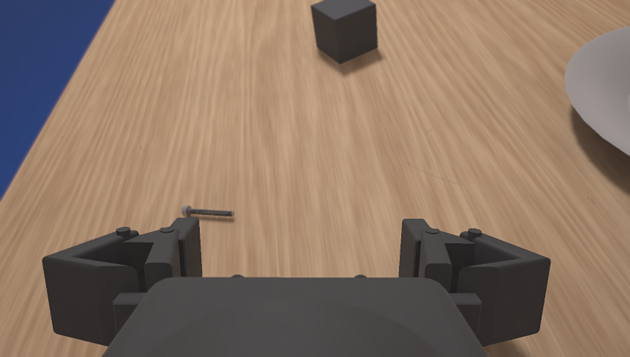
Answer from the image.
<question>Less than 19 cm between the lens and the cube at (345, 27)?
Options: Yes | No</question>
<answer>No</answer>
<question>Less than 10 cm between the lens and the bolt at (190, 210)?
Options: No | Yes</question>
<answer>No</answer>
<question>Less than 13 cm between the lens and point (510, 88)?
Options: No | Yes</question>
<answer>No</answer>
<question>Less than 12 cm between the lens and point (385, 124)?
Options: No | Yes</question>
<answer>No</answer>
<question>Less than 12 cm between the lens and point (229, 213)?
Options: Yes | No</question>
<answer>No</answer>
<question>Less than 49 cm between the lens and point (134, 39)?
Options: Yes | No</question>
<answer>Yes</answer>
